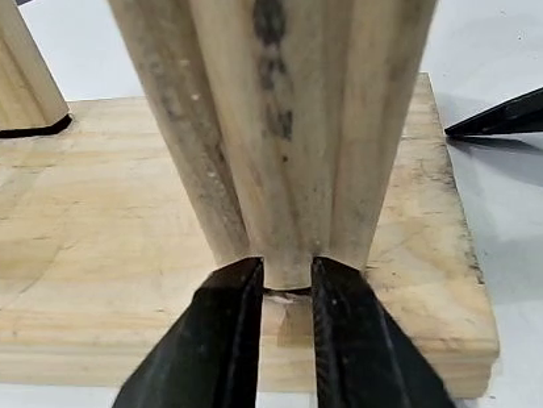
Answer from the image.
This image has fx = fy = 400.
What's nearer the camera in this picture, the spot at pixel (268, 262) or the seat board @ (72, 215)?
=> Going with the spot at pixel (268, 262).
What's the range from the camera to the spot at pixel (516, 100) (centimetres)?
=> Looks like 18.3cm.
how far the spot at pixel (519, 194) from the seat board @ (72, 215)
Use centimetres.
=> The distance is about 18.5cm.
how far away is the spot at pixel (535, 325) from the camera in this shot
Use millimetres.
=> 123mm.
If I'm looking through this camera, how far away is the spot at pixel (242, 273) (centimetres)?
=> Somewhere near 8.4cm.
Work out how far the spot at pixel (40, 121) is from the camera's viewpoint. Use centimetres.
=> I'd say 21.1cm.
